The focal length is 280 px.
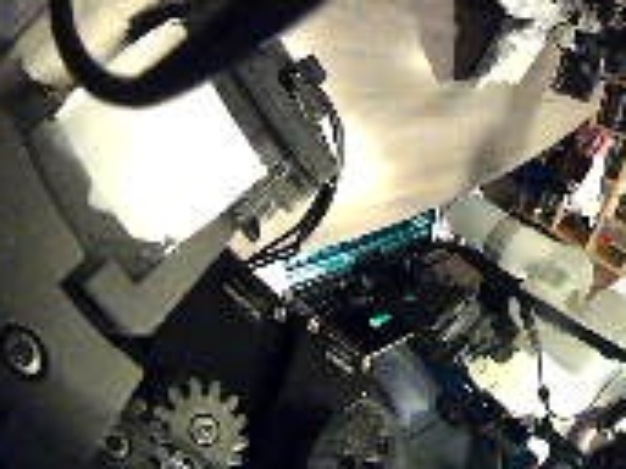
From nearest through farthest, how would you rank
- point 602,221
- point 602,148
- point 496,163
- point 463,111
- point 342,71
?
point 342,71 → point 463,111 → point 496,163 → point 602,148 → point 602,221

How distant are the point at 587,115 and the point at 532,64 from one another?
45.4 centimetres

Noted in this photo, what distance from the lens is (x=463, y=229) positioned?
52.1 centimetres

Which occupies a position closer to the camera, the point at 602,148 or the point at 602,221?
the point at 602,148

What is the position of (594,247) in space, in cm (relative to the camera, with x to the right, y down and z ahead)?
(242.6, 39.5, 177.7)

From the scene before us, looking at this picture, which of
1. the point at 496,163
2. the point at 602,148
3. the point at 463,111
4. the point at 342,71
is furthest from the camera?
the point at 602,148

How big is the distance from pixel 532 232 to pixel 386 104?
0.386 meters

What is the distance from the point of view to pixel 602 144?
3.392ft

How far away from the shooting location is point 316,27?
0.189 metres

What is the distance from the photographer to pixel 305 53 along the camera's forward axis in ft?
0.663

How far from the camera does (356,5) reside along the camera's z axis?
18.2 centimetres

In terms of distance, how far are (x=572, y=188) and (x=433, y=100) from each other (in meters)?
1.596

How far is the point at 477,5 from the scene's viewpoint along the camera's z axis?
0.681 feet

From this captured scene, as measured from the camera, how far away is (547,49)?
0.287 metres

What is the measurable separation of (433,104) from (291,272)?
0.361 m

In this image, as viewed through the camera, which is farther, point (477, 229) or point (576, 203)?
point (576, 203)

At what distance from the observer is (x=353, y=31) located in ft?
0.650

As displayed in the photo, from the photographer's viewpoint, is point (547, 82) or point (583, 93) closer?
point (583, 93)

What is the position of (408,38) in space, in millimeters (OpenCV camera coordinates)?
(92, -191, 216)

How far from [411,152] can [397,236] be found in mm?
272

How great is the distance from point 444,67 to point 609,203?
2385 mm

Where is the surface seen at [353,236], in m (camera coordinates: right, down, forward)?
(0.052, 0.004, 0.371)

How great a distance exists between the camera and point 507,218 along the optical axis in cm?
45.7
